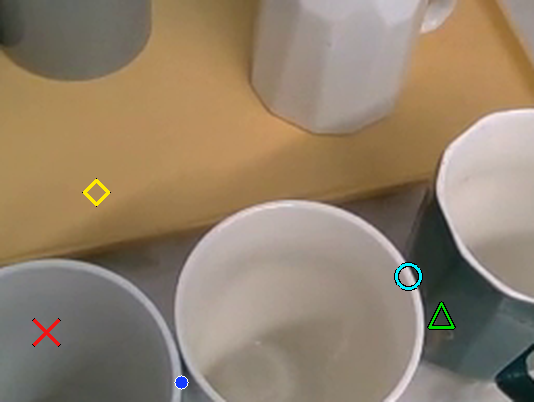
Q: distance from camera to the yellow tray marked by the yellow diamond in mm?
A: 394 mm
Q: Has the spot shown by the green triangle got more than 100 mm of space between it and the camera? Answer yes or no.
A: yes
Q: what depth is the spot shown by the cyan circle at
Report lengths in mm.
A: 274 mm
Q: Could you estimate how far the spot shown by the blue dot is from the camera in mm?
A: 269 mm
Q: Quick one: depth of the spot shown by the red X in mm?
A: 285 mm
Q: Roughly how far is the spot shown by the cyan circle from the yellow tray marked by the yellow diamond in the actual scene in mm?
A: 177 mm
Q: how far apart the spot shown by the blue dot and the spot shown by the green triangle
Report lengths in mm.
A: 101 mm
